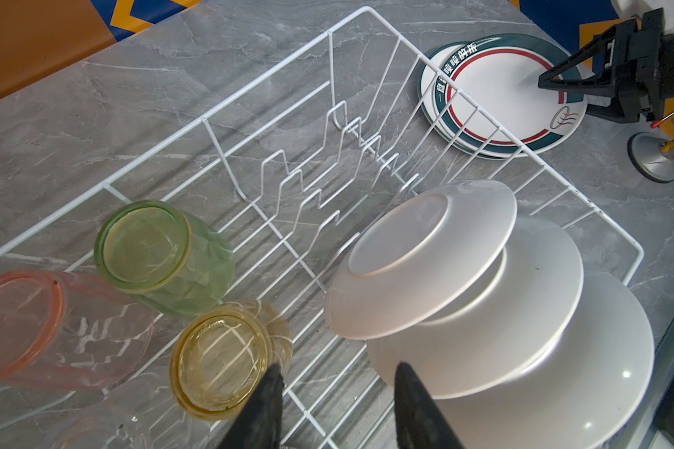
Relative to the pink tumbler @ (44, 329), is steering to the right a move away from or toward it?
Away from
Reading the photo left to right like a line of English text, do you come to the pink tumbler @ (44, 329) before or after the photo's centre?
Before
